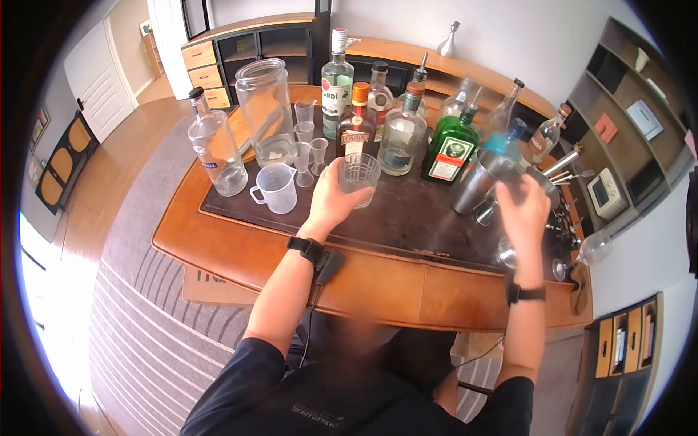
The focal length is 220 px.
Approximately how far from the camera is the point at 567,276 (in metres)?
0.464

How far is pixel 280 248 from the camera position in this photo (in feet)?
1.414

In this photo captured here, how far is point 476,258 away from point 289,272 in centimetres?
39.1

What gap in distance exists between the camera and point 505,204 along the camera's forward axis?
30.0 cm

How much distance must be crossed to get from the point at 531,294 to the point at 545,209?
0.471 feet

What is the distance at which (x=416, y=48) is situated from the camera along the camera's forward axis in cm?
126.8

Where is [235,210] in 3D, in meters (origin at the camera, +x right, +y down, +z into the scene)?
(-0.298, -0.025, 0.463)

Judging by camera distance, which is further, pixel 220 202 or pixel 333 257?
pixel 220 202

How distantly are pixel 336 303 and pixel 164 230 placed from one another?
1.535 feet

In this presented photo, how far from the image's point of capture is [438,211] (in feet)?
1.706

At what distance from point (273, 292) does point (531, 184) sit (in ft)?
1.498

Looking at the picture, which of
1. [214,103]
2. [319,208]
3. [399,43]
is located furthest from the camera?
[214,103]

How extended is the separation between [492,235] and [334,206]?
15.77 inches

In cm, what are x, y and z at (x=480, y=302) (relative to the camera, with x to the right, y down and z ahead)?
(25.1, 17.5, 40.9)

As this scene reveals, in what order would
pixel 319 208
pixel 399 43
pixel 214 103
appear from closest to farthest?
pixel 319 208, pixel 399 43, pixel 214 103

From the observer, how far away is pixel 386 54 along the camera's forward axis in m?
1.069

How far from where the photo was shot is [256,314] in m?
0.312

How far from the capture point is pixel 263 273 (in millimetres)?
403

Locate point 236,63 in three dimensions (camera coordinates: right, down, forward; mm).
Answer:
(-989, -1239, 1215)

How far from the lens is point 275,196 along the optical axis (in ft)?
1.482

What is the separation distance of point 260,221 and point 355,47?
1.295m

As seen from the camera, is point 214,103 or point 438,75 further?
point 214,103
